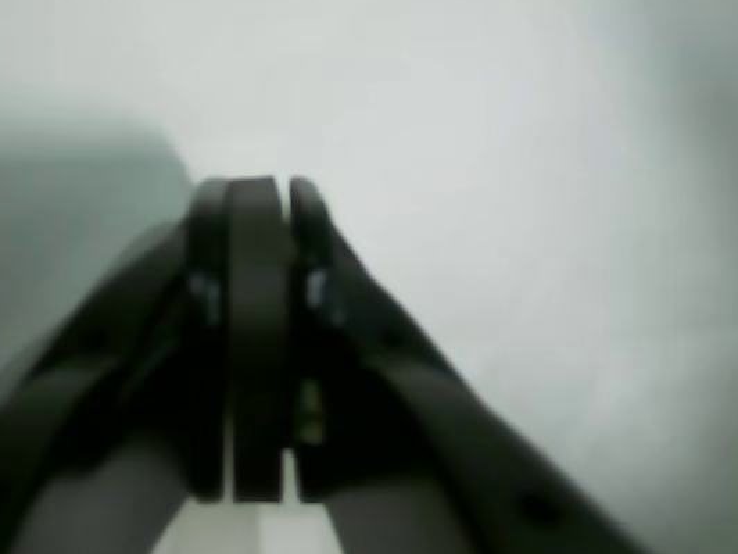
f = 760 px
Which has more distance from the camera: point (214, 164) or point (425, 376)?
Point (214, 164).
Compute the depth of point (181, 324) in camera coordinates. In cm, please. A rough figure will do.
9 centimeters.
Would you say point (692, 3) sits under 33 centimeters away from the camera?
Yes.
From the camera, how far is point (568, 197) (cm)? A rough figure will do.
15 centimeters.
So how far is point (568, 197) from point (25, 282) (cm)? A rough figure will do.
10 centimeters.
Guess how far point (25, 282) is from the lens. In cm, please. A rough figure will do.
13 centimeters.
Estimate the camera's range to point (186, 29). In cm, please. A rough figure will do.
14 centimeters.
